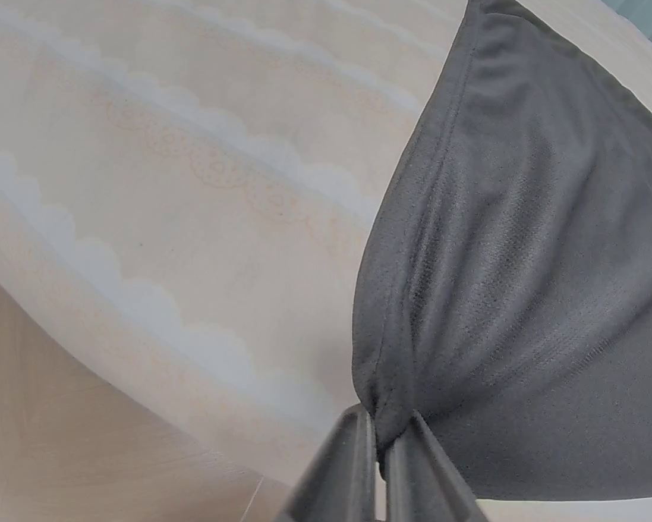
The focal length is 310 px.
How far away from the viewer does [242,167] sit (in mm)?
127

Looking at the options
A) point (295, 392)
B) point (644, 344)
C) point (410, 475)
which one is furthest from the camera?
point (644, 344)

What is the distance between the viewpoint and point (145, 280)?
10.7cm

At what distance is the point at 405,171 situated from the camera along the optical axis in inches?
5.37

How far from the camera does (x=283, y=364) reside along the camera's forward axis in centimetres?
10.3

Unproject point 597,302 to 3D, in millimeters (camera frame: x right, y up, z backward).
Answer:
(141, -23, -125)

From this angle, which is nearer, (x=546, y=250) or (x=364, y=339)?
(x=364, y=339)

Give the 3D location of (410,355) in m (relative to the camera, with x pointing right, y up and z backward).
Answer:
(0.030, -0.035, -0.108)

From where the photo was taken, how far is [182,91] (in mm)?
140

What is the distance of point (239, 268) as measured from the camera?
0.112m

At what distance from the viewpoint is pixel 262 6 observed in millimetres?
181

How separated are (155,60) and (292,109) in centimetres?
9.1

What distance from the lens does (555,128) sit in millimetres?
165

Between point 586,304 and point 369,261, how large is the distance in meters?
0.118

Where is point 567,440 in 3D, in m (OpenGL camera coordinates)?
(0.111, -0.088, -0.107)

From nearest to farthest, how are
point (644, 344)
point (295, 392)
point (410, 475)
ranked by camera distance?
1. point (410, 475)
2. point (295, 392)
3. point (644, 344)

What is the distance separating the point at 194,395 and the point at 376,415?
0.064 meters

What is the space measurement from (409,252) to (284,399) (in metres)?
0.072

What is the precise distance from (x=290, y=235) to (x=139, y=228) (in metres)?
0.059

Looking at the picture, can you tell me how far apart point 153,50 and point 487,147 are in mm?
202

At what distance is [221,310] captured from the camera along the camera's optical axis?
106 millimetres

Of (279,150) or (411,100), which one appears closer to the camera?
(279,150)

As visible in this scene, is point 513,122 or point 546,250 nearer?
point 546,250
